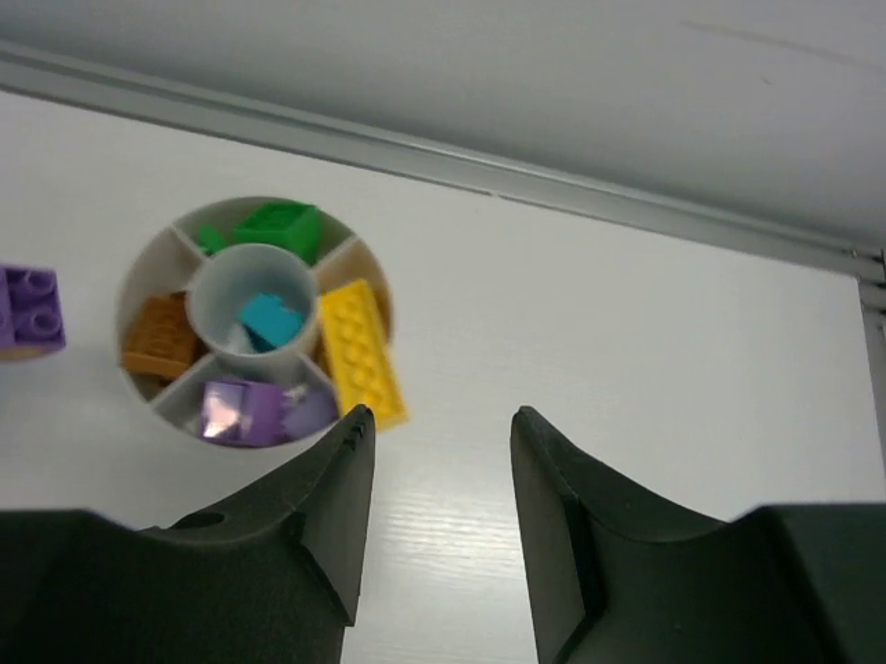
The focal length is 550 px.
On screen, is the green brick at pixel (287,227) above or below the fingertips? Above.
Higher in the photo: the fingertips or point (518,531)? The fingertips.
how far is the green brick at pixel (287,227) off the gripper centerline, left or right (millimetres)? Left by 84 millimetres.
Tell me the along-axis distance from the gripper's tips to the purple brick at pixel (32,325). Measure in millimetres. 52 millimetres.
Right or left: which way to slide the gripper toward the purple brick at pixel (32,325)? Left.
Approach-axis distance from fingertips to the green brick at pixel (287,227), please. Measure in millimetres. 158 millimetres.
